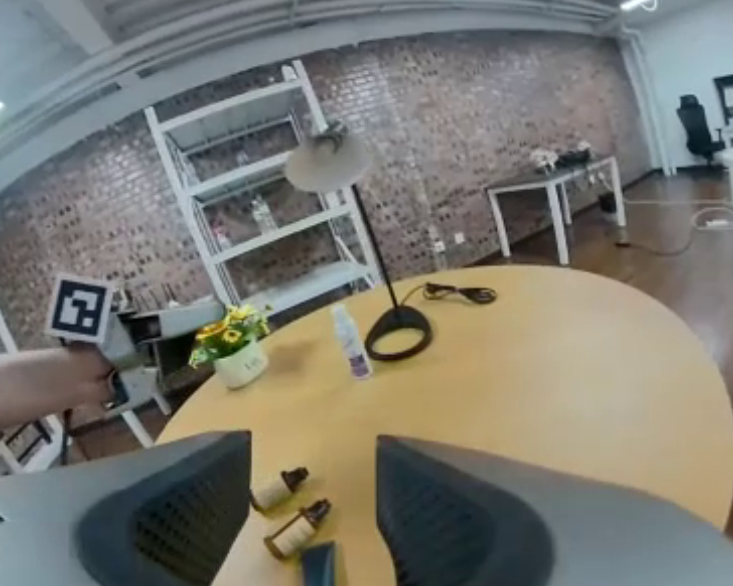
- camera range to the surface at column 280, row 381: 0.6 metres
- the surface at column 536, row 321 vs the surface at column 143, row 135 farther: The surface at column 143, row 135
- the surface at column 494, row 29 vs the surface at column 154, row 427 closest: The surface at column 154, row 427
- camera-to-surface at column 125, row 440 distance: 1.8 metres
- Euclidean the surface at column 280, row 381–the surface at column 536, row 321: 0.5 metres
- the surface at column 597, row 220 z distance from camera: 3.1 metres
